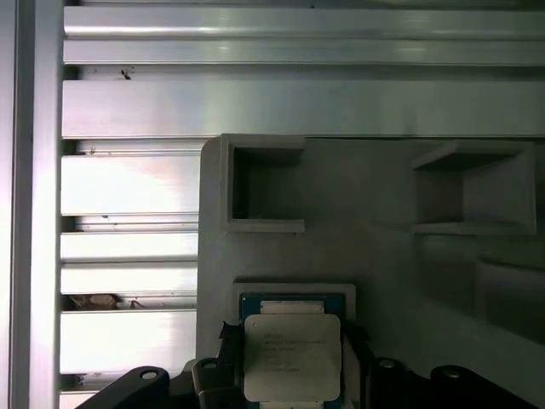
Prompt: camera to the point at (272, 292) distance pls
Response: approximately 156 mm

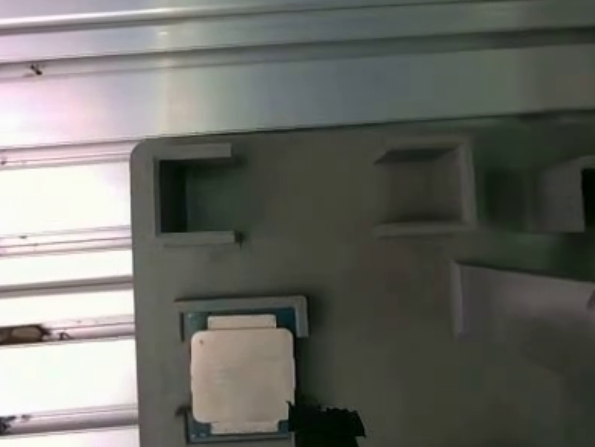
Prompt: camera to the counter at (260, 31) distance pls
Response: approximately 276 mm

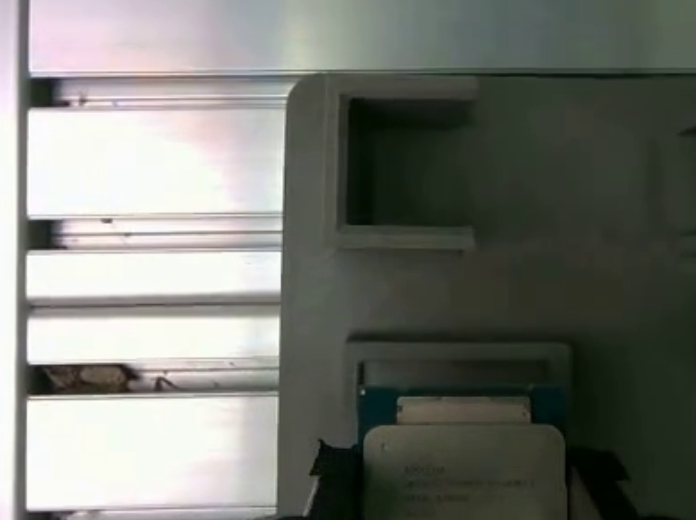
Prompt: camera to the point at (272, 211) distance pls
Response: approximately 200 mm

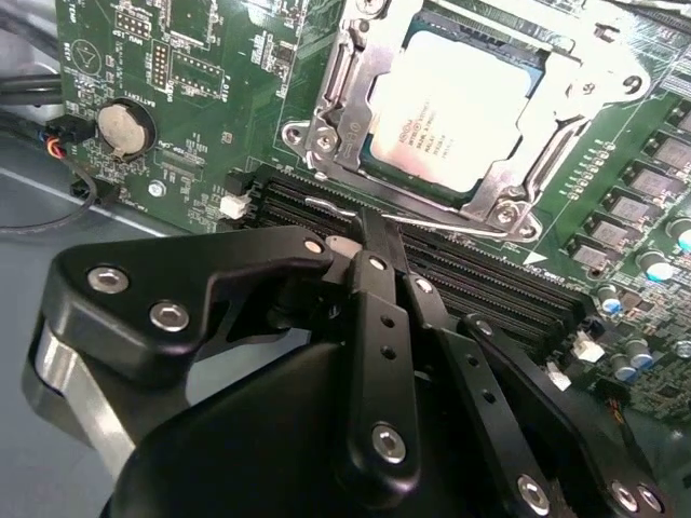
Prompt: camera to the point at (153, 357) distance pls
Response: approximately 67 mm

